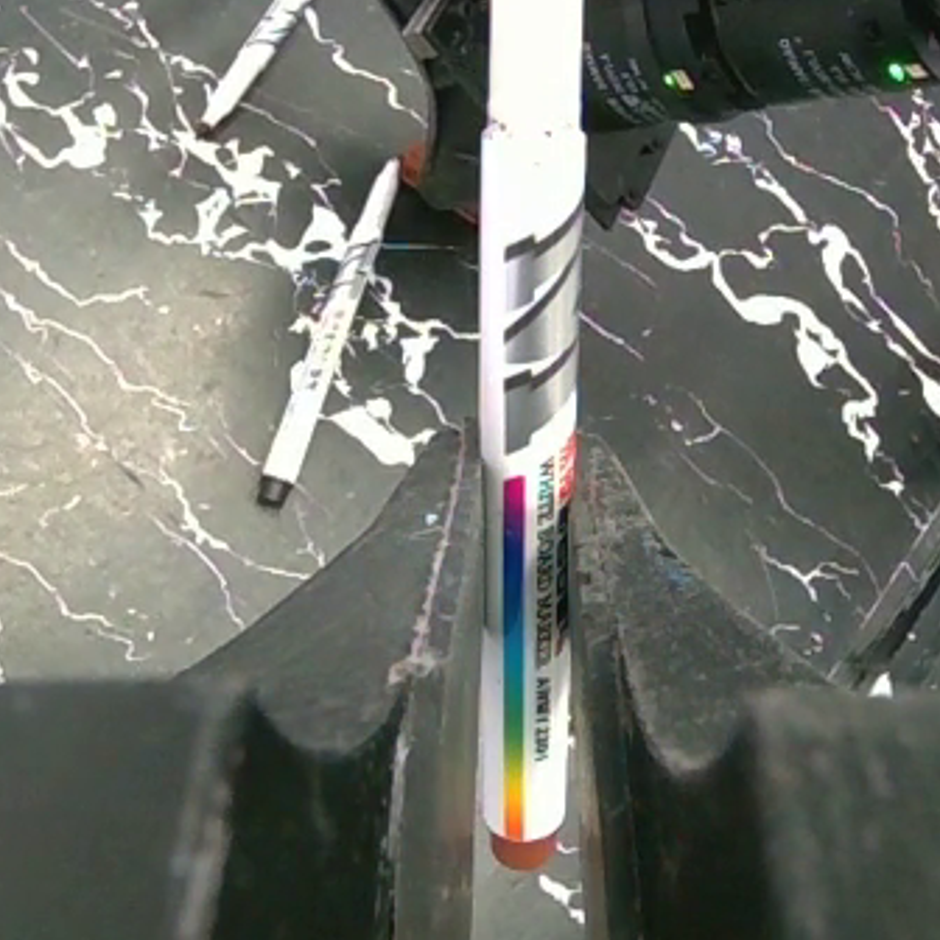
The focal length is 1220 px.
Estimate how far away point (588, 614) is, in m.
0.09
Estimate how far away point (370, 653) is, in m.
0.08
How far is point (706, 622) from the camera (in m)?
0.09
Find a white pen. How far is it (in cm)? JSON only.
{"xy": [339, 311], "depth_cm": 40.5}
